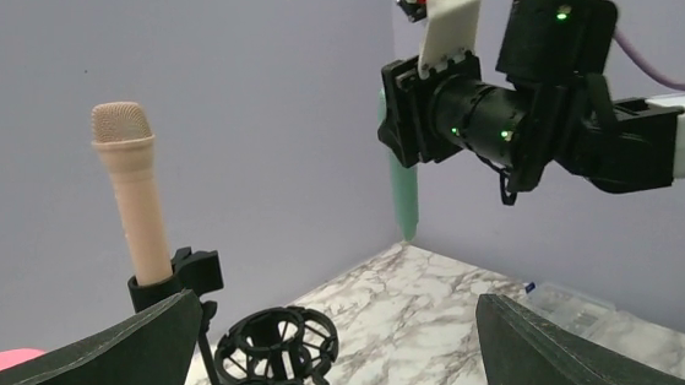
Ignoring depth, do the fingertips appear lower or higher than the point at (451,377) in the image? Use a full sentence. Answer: The fingertips are higher in the image.
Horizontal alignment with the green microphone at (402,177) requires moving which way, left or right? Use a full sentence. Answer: For alignment with the green microphone at (402,177), the direction of travel is right.
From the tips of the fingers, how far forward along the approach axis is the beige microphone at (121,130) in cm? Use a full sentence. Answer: The forward distance from the fingertips along the approach axis to the beige microphone at (121,130) is 24.6cm.
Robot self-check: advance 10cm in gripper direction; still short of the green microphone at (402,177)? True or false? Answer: true
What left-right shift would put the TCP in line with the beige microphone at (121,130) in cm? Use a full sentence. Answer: The lateral move that lines the hand up with the beige microphone at (121,130) is 19.1cm to the left.
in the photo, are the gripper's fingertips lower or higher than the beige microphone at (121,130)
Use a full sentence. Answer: The gripper's fingertips are lower in the photo.
